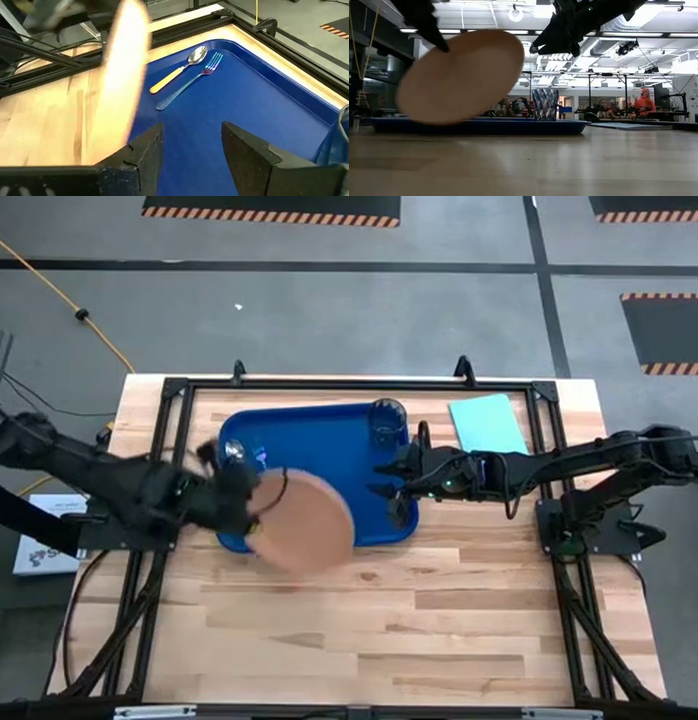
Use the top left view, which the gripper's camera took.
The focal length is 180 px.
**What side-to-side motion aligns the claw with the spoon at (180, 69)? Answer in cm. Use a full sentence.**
The lateral move that lines the hand up with the spoon at (180, 69) is 0.6 cm to the left.

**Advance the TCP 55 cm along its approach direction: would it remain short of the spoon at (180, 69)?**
no

